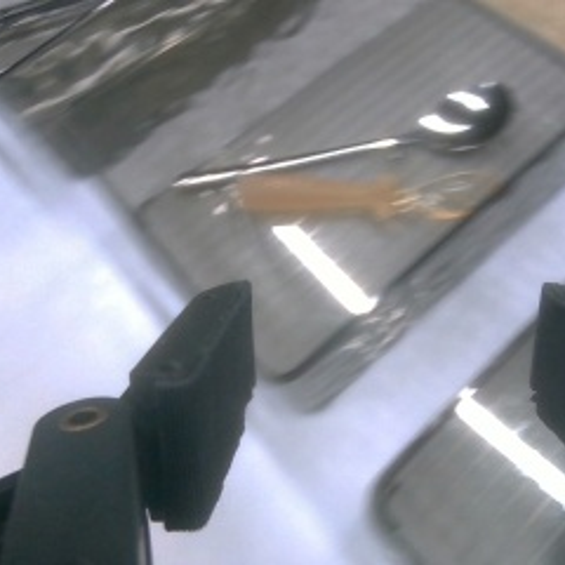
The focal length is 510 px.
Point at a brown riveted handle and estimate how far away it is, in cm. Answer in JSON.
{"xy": [269, 194], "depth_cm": 25.9}
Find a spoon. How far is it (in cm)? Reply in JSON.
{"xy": [467, 118], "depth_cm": 26.3}
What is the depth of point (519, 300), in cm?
24.8
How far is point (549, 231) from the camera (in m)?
0.26
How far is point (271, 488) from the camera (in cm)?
22.1
